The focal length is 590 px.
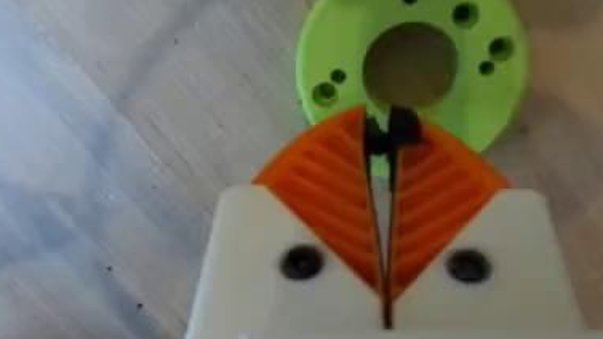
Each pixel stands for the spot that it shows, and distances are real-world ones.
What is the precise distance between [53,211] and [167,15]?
10.4 centimetres

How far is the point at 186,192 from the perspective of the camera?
26.9 cm

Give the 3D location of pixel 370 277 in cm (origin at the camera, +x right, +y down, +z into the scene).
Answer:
(1.7, 2.6, 14.5)

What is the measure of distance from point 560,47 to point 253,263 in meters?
0.163

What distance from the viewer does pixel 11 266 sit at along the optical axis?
0.289 m

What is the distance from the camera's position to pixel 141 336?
29.4 centimetres

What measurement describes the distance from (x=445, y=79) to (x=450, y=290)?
12.6 centimetres

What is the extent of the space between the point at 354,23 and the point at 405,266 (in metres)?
0.108

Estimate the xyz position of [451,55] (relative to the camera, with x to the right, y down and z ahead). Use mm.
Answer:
(61, -47, 231)

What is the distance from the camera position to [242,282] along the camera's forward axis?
140 mm

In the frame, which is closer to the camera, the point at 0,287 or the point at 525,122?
the point at 525,122

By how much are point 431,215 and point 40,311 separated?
21.2 cm

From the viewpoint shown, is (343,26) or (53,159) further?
(53,159)

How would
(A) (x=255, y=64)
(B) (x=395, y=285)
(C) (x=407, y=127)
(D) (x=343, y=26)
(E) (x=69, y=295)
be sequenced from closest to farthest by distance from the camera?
(B) (x=395, y=285)
(C) (x=407, y=127)
(D) (x=343, y=26)
(A) (x=255, y=64)
(E) (x=69, y=295)

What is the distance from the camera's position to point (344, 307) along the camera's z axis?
0.433 feet

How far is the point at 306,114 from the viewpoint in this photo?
0.251 metres

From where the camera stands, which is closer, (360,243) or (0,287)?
(360,243)

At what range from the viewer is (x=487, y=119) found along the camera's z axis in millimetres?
227

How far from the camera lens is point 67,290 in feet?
0.953

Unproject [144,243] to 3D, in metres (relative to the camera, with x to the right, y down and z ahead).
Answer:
(-0.070, 0.033, 0.279)

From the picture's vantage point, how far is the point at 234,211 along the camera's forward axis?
0.160 meters

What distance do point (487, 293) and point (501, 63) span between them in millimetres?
118

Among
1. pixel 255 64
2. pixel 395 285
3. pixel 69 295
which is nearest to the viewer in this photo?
pixel 395 285
